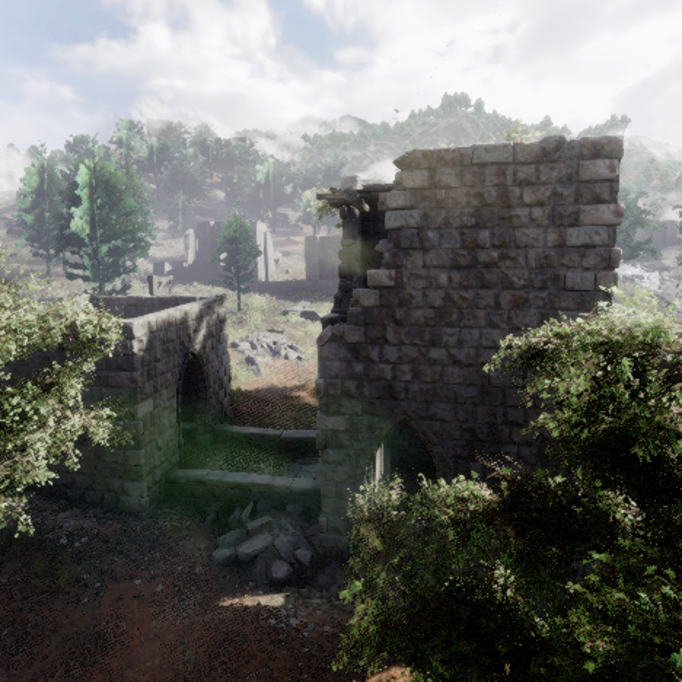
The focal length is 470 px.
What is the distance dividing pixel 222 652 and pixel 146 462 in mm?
5181

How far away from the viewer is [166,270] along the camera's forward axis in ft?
151

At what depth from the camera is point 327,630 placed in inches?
384

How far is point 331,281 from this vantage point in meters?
45.6

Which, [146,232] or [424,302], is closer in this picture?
[424,302]

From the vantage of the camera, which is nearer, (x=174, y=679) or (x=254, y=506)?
(x=174, y=679)

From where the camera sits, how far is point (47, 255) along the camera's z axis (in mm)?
40204

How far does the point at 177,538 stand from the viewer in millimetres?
11887

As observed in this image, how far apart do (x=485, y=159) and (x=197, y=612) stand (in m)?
10.8

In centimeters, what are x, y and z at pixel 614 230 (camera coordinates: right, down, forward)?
(526, -217, 925)

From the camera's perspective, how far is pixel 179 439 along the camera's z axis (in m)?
14.0

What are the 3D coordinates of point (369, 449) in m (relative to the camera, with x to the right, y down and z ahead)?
(0.61, 2.43, 10.98)

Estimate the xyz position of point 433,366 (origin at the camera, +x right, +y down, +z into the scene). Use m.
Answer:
(1.97, 0.51, 10.36)

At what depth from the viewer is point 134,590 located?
9.96 m

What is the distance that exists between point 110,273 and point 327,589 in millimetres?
22664

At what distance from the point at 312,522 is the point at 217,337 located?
23.7 ft

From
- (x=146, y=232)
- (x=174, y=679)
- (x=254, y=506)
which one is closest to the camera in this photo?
(x=174, y=679)

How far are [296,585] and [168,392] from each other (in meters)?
6.06

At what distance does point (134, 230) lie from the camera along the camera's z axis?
26.2 meters

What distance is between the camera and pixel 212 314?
15957 millimetres

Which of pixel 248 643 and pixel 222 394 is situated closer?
pixel 248 643

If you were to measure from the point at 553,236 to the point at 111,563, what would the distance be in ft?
38.6

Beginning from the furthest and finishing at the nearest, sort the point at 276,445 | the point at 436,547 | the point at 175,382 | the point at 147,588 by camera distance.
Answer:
the point at 276,445
the point at 175,382
the point at 147,588
the point at 436,547
